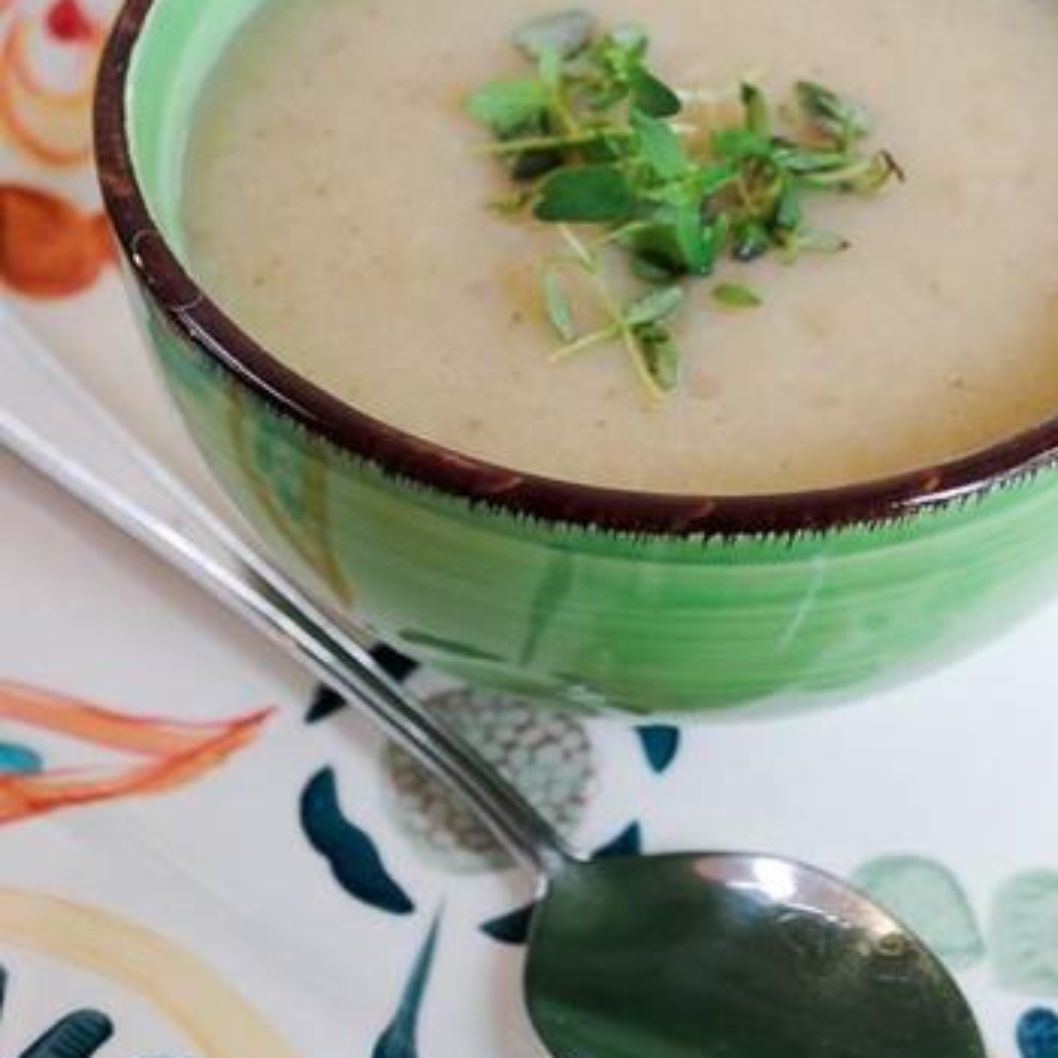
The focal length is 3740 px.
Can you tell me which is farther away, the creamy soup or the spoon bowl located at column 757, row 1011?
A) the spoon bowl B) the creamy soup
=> B
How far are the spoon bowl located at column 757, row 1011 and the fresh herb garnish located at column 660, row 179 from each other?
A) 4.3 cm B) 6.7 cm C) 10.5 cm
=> C
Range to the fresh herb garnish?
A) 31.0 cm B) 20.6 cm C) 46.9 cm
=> C
